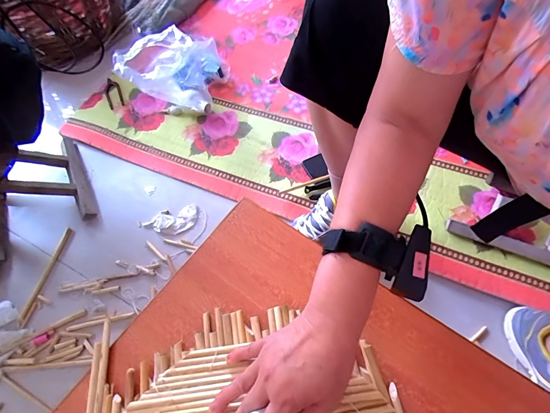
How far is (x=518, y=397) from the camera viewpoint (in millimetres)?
327

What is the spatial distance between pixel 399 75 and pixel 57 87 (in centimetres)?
117.7

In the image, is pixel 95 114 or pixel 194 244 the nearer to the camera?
pixel 194 244

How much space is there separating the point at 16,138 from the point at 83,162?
32.9 centimetres

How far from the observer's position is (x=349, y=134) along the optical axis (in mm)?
420

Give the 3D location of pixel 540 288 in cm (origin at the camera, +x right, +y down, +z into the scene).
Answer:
(50.4, 15.5, 58.6)

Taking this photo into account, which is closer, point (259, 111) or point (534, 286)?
point (534, 286)

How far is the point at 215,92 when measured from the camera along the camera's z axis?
0.91 m

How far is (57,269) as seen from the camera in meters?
0.68

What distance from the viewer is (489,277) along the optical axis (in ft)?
2.00

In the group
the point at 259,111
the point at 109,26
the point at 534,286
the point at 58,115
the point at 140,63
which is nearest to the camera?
the point at 534,286

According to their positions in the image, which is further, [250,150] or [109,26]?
[109,26]

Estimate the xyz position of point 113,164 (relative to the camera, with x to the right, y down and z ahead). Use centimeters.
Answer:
(-42.2, -11.0, 80.6)

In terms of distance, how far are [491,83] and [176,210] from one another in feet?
2.11

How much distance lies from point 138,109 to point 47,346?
2.074 feet

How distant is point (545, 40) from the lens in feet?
0.58

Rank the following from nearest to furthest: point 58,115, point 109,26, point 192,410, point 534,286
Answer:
point 192,410
point 534,286
point 109,26
point 58,115

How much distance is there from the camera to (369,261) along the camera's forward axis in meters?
0.28

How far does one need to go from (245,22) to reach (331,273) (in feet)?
3.31

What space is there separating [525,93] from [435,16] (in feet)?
0.27

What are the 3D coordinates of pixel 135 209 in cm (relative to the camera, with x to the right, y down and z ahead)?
(-33.8, 0.7, 74.7)

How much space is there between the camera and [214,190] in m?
0.75

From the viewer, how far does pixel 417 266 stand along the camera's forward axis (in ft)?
0.98
